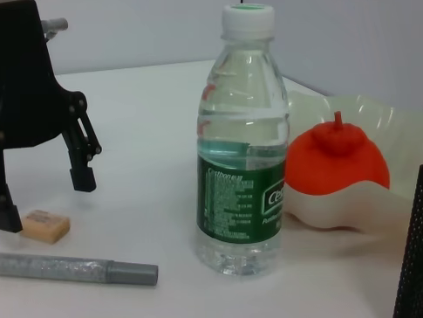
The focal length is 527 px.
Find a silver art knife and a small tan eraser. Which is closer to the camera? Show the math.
Silver art knife: at (72, 268), depth: about 34.8 cm
Small tan eraser: at (46, 224), depth: about 39.3 cm
Compare the depths: 34.8 < 39.3
Closer: silver art knife
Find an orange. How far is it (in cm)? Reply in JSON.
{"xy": [336, 156], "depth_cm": 41.7}
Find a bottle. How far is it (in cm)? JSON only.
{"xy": [242, 178], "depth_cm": 32.9}
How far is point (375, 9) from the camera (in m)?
0.64
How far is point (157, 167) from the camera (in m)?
0.52
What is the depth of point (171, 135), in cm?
59.5
